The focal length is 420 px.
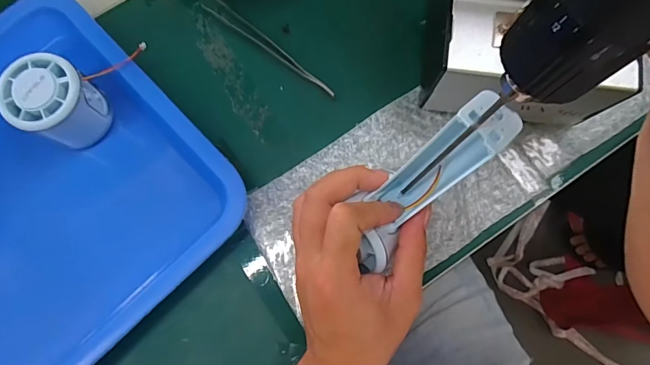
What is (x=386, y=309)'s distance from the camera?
0.825 ft

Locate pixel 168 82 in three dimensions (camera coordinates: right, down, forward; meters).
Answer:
(-0.132, -0.085, 0.348)

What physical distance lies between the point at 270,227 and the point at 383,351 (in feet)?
0.411

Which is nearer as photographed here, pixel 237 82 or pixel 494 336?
pixel 237 82

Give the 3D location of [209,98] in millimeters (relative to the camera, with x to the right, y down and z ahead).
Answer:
(-98, -71, 349)

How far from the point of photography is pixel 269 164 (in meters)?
0.341

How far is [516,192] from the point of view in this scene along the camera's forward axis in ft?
1.084

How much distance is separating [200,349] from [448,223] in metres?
0.210

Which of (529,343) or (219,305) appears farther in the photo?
(529,343)

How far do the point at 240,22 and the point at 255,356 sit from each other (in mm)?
276

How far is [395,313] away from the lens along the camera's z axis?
0.834 feet

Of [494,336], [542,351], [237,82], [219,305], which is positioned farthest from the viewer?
[542,351]

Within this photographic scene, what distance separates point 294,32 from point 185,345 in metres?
0.269

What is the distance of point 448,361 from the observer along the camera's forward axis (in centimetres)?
44.9

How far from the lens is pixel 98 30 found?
327mm

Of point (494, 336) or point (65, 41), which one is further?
point (494, 336)

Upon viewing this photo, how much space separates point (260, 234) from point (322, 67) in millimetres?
152

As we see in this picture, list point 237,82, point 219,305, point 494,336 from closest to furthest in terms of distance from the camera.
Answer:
point 219,305 < point 237,82 < point 494,336

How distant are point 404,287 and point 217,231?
5.37 inches

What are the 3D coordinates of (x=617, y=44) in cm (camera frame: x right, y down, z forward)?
(7.8, -3.7, 11.2)

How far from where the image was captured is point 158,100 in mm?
316

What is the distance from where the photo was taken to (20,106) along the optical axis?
28.4cm

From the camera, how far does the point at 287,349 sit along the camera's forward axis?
0.313m
